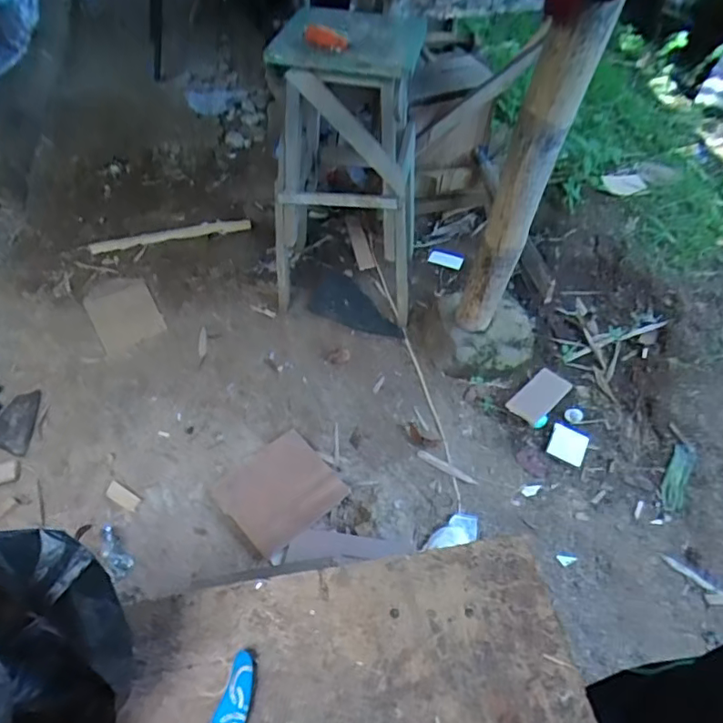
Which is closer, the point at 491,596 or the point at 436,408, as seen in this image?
the point at 491,596

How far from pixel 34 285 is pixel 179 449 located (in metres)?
0.746

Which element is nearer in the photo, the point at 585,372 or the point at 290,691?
the point at 290,691

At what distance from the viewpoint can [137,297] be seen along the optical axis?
1.577 meters

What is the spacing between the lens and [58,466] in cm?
126.2

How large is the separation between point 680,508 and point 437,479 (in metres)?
0.581

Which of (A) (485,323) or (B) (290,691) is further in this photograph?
(A) (485,323)

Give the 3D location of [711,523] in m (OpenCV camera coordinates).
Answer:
(0.821, 0.379, 1.296)

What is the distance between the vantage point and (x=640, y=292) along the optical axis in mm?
1689

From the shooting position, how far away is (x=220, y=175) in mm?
1957

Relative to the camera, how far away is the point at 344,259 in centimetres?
173.0

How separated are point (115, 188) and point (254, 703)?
193.6 centimetres

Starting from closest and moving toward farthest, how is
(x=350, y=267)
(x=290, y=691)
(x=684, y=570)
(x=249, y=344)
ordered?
(x=290, y=691), (x=684, y=570), (x=249, y=344), (x=350, y=267)

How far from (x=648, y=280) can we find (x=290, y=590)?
5.457 ft

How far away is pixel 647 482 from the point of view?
135.4cm

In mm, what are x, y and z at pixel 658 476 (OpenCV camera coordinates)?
(732, 284, 1360)

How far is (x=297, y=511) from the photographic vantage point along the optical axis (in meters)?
1.255

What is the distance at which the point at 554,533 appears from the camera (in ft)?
4.234

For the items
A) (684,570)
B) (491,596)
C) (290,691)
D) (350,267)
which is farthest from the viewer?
(350,267)

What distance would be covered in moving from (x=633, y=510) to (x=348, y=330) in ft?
2.803

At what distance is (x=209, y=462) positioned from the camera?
130.2 centimetres

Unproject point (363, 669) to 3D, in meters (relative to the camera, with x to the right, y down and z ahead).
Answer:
(0.002, 0.223, 0.394)

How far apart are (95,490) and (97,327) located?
49.1 cm
